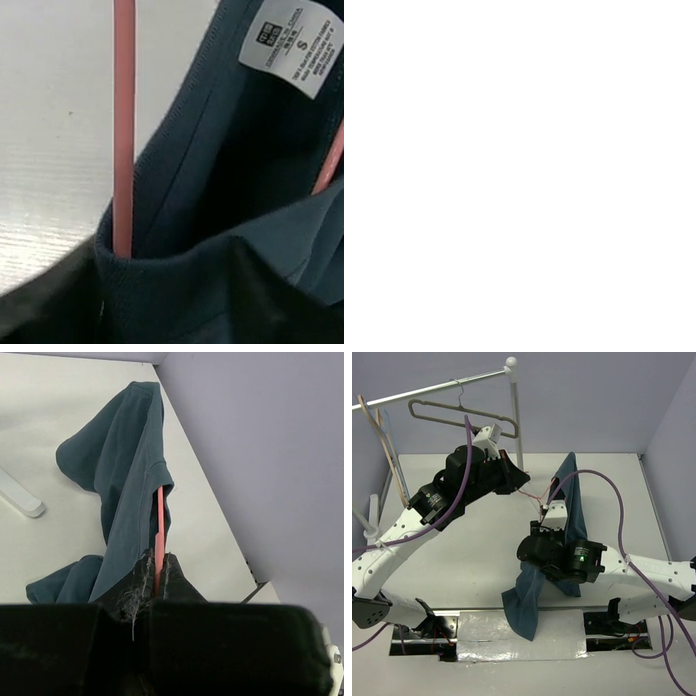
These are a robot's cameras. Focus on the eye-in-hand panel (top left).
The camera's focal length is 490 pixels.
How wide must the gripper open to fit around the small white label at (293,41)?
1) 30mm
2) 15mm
1)
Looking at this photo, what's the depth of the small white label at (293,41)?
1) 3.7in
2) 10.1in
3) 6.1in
3)
